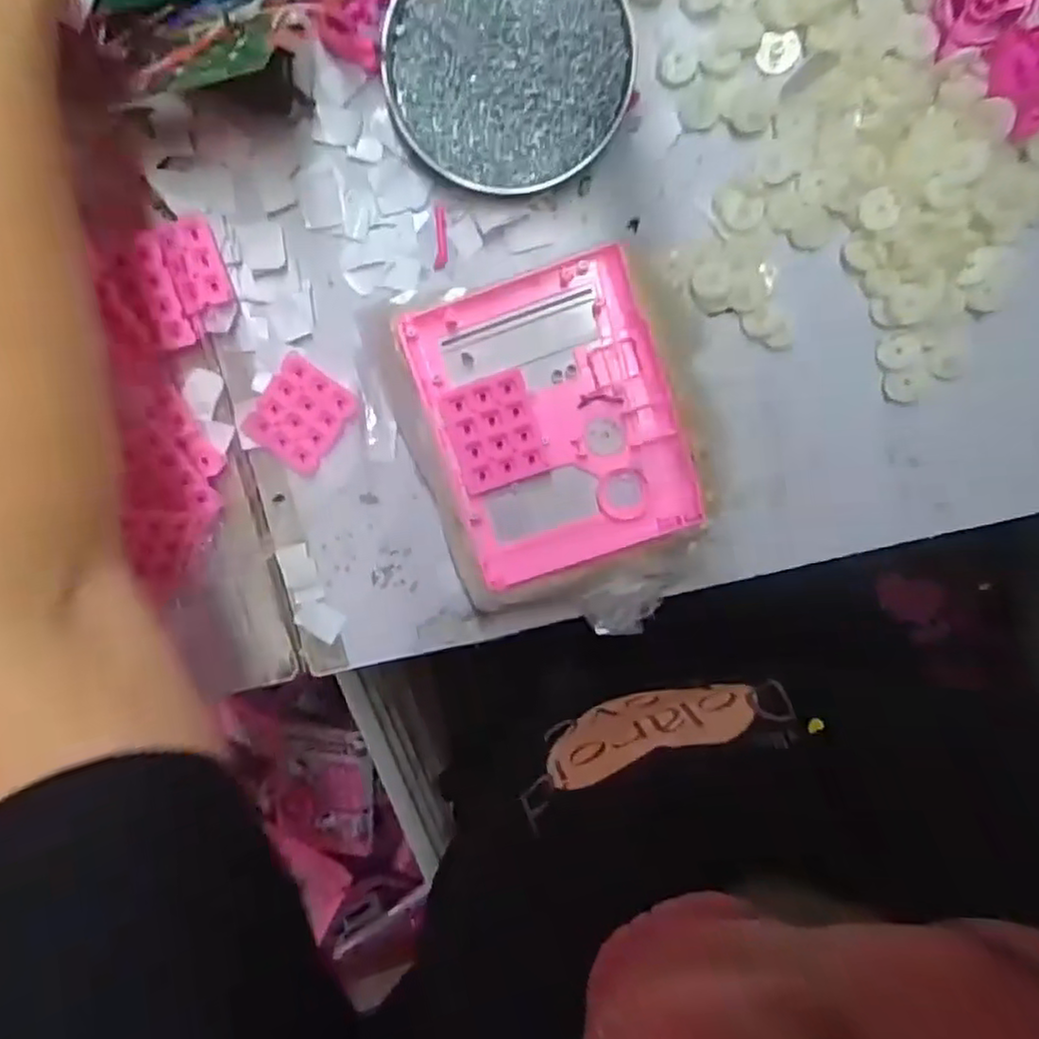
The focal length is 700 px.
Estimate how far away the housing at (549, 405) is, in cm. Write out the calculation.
Opposite edges: (498, 282), (598, 573)
Actual span ≈ 18.1 cm
Apparent span = sqrt((598 - 498)^2 + (573 - 282)^2) = 308 px
Depth = focal length * actual span / apparent span = 700 * 18.1 / 308 = 41.1 cm
